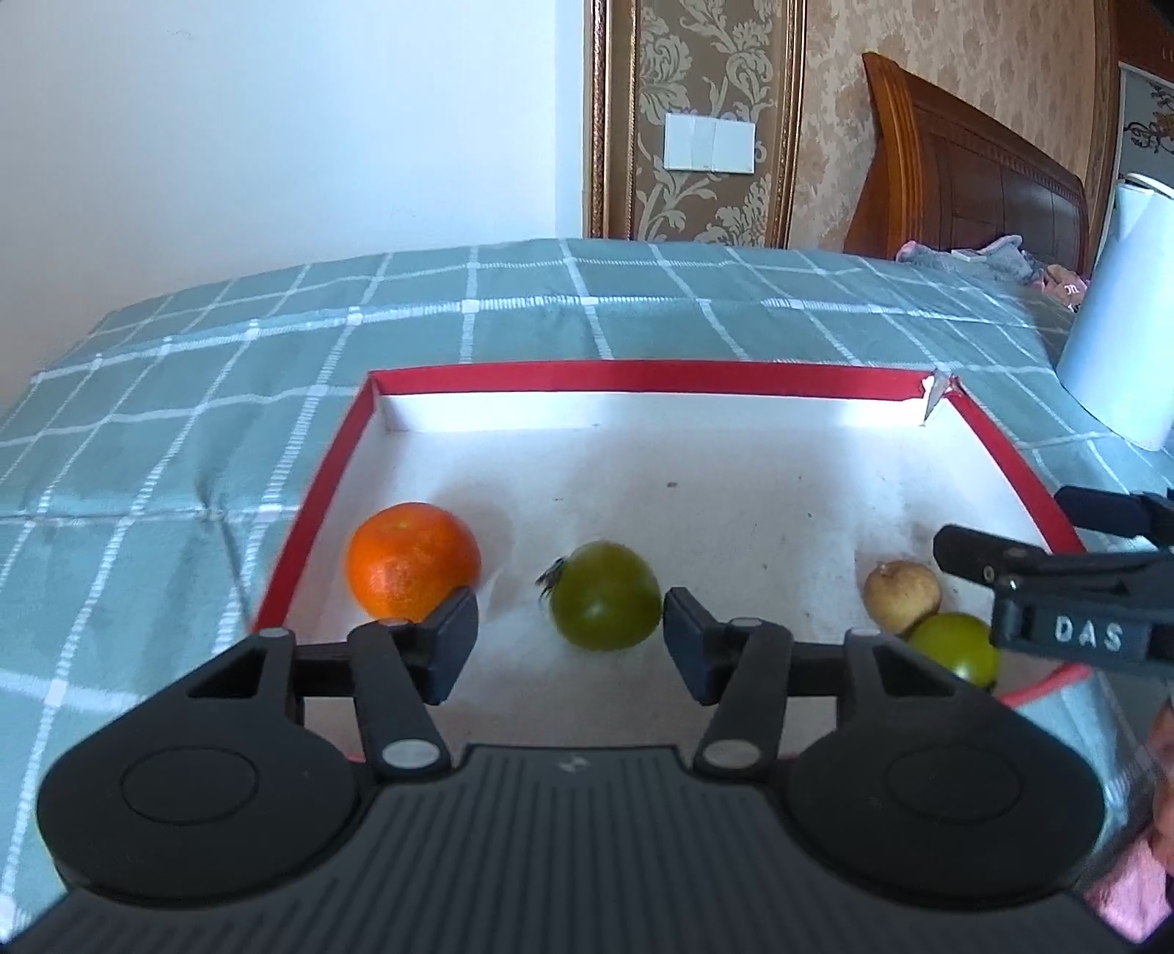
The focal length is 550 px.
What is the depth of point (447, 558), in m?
0.164
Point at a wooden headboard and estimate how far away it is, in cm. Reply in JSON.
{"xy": [952, 177], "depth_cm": 87.4}
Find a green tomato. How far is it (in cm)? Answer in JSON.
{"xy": [605, 594], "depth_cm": 15.4}
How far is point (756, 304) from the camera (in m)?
0.413
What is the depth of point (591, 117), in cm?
62.4
